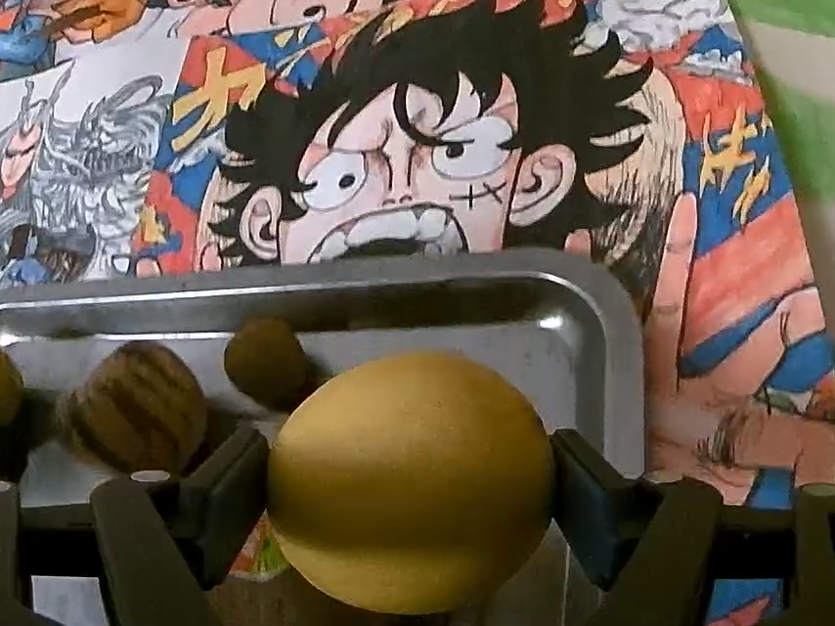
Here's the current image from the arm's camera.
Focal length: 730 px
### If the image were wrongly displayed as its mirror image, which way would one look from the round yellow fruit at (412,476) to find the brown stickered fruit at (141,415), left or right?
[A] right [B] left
[A] right

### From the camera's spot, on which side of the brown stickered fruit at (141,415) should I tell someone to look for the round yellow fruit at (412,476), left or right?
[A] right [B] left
[A] right

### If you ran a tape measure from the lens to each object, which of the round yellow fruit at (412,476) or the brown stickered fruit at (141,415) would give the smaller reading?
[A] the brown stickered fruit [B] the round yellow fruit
[B] the round yellow fruit

